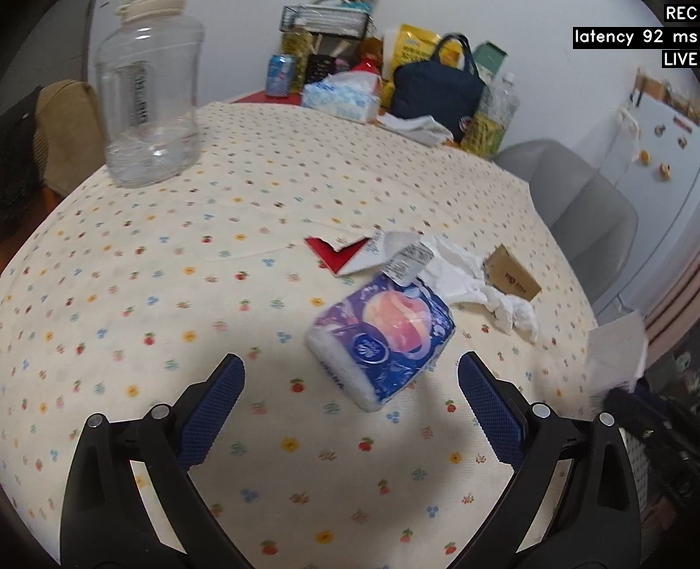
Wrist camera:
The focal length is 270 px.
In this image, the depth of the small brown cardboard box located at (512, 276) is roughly 18.7 cm.
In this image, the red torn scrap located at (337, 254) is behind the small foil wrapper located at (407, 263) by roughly 3.4 cm.
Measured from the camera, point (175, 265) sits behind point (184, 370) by 4.1 cm.
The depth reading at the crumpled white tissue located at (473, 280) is 19.6 cm.
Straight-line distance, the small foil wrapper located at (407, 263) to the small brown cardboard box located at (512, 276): 9.9 cm.
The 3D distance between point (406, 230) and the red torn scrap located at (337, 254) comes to 8.2 cm.
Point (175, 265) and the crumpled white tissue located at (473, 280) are 22.0 cm apart.
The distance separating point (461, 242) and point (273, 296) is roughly 19.0 cm.
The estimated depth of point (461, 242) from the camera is 25.3 cm.
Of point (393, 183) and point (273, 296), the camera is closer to point (273, 296).
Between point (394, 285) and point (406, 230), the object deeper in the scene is point (406, 230).
